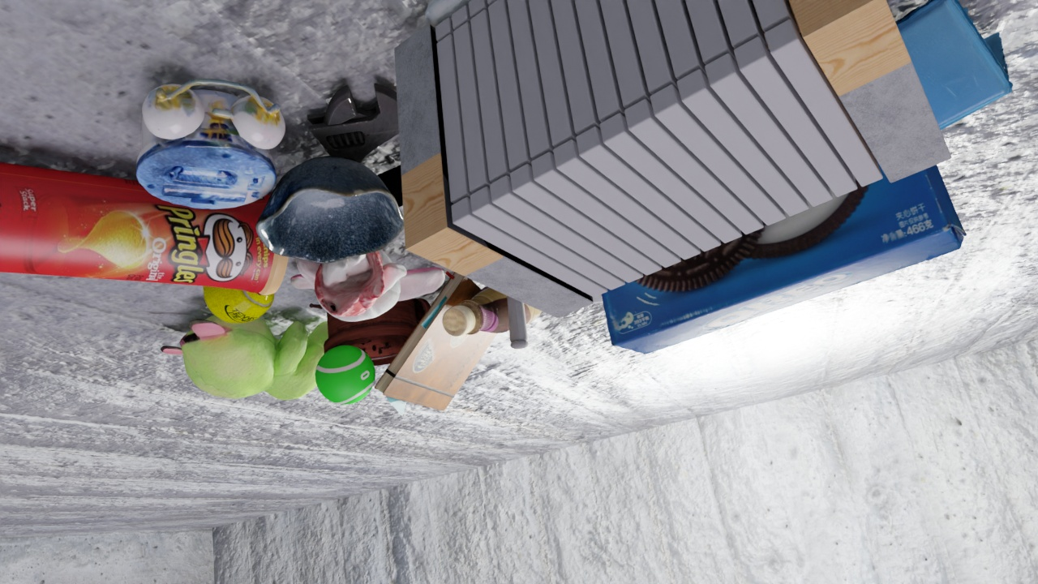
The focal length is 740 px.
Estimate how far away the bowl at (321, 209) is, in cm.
56.9
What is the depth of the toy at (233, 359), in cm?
90.3
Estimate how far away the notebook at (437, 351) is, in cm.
92.3
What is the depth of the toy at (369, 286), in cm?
71.1
